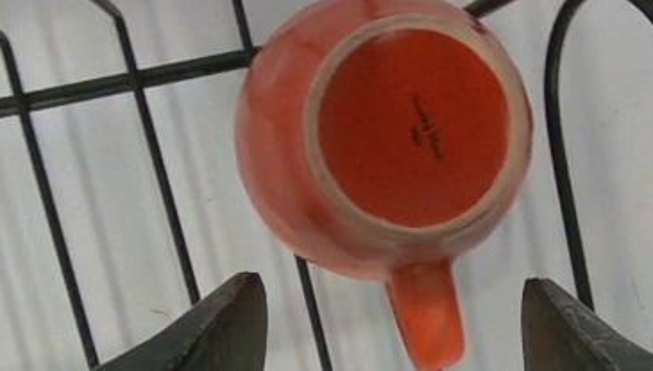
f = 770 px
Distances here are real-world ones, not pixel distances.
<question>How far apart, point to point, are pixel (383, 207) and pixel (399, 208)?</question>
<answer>approx. 0.3 cm</answer>
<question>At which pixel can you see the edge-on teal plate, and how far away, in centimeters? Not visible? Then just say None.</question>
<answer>None</answer>
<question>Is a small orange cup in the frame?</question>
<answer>yes</answer>
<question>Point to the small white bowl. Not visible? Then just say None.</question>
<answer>None</answer>
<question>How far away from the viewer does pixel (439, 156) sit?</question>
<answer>approx. 12.8 cm</answer>
